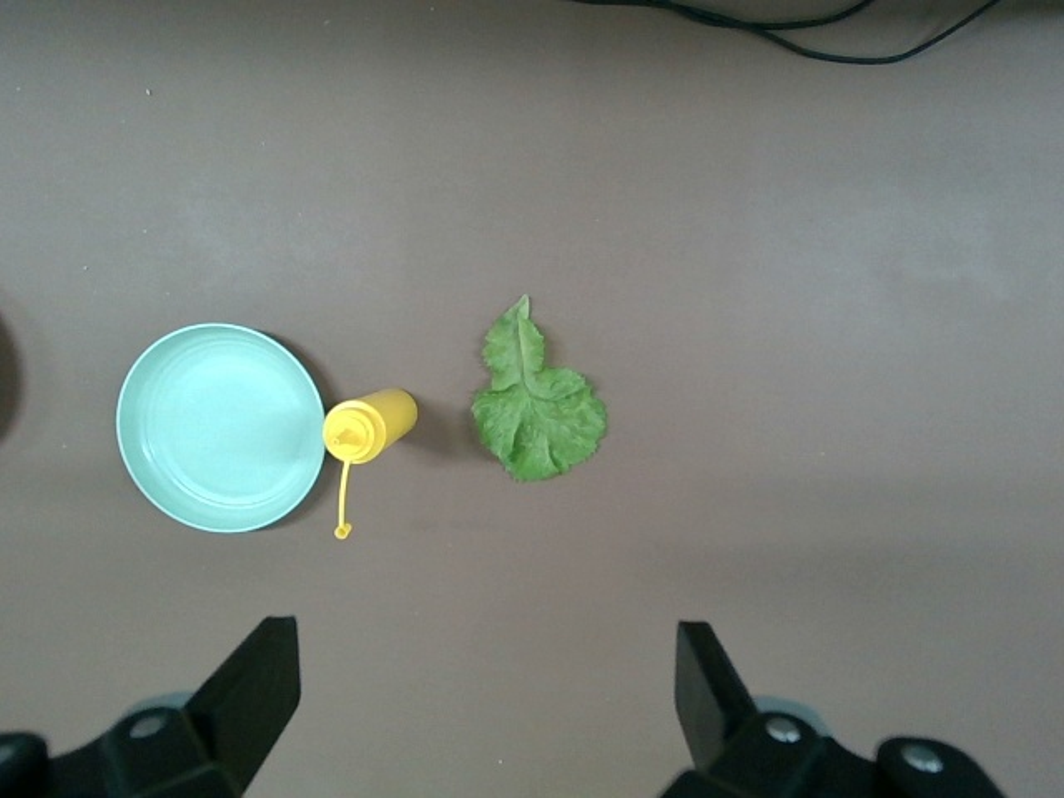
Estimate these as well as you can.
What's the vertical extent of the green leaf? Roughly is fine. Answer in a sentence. It stands 2 cm high.
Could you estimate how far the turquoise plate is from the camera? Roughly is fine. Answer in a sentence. The camera is 62 cm from the turquoise plate.
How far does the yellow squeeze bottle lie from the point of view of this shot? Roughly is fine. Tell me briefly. Depth: 47 cm.
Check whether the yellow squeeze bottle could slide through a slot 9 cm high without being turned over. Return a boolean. false
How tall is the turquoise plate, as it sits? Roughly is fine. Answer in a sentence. It stands 2 cm high.
